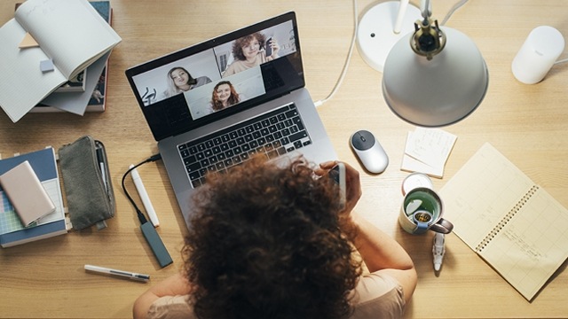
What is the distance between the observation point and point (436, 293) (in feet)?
3.84

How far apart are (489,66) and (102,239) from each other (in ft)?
3.12

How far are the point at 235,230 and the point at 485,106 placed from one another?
0.73m

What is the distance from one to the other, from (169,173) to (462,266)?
65 centimetres

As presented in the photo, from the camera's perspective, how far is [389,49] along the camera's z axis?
1319mm

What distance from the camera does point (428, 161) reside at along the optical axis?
1.26m

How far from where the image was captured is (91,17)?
51.9 inches

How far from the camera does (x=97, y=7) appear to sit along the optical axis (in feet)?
4.50

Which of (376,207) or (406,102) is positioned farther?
(376,207)

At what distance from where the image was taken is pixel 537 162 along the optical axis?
126cm

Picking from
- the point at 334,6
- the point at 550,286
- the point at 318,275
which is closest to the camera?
the point at 318,275

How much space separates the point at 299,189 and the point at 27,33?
80cm

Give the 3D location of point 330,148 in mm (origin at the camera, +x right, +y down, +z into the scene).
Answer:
(101, -24, 1254)

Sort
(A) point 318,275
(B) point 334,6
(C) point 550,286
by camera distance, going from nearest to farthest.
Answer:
(A) point 318,275
(C) point 550,286
(B) point 334,6

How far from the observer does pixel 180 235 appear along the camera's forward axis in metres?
1.22

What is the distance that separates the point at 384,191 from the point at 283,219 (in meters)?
0.45

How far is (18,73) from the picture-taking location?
1.28 metres

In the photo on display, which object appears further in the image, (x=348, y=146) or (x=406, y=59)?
(x=348, y=146)

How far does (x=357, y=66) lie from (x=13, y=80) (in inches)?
30.4

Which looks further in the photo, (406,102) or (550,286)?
(550,286)

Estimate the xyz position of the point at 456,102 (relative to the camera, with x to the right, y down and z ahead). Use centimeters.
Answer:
(26, -9, 87)

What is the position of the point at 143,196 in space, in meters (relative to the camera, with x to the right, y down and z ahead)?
(-0.30, 0.08, 1.24)

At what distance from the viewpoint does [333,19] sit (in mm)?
1390
